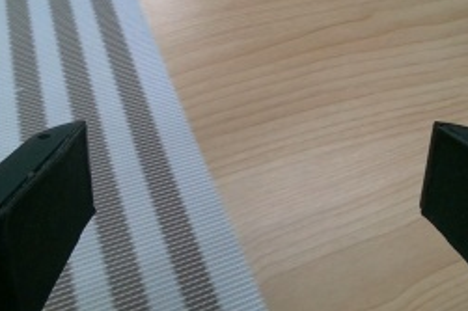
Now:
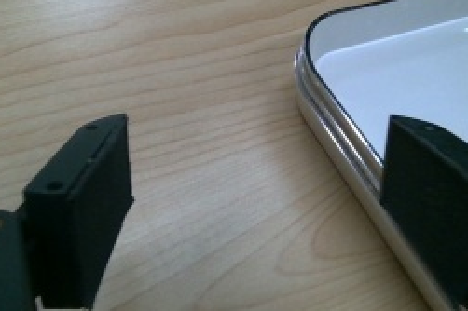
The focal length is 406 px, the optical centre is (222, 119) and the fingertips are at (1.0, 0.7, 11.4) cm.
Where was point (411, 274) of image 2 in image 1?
out of view
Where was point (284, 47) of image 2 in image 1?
out of view
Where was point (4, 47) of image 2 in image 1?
[297, 31]
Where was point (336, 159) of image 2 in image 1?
out of view
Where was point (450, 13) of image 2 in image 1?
out of view
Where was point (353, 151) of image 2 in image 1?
out of view
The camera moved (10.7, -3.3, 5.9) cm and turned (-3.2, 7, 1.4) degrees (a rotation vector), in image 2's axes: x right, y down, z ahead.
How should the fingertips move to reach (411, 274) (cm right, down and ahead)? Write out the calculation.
Match in image 1: out of view, so can't triangulate
Estimated depth ≈ 13.9 cm
Right of the camera = (x - centre x) · depth / focal length = (411 - 222) · 13.9 / 406 = 6.5 cm
Down from the camera = (y - centre y) · depth / focal length = (274 - 119) · 13.9 / 406 = 5.3 cm
From the fingertips = (right, down, depth) - fingertips = (6.5, 5.3, 13.9) - (1.0, 0.7, 11.4) = (5.5, 4.6, 2.5) cm
Is that point where the fingertips would close? no
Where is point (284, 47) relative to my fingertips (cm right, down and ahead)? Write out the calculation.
Match in image 1: out of view, so can't triangulate
Estimated depth ≈ 20.3 cm
Right of the camera = (x - centre x) · depth / focal length = (284 - 222) · 20.3 / 406 = 3.1 cm
Down from the camera = (y - centre y) · depth / focal length = (47 - 119) · 20.3 / 406 = -3.6 cm
From the fingertips = (right, down, depth) - fingertips = (3.1, -3.6, 20.3) - (1.0, 0.7, 11.4) = (2.1, -4.3, 8.9) cm
Is that point where the fingertips would close? no
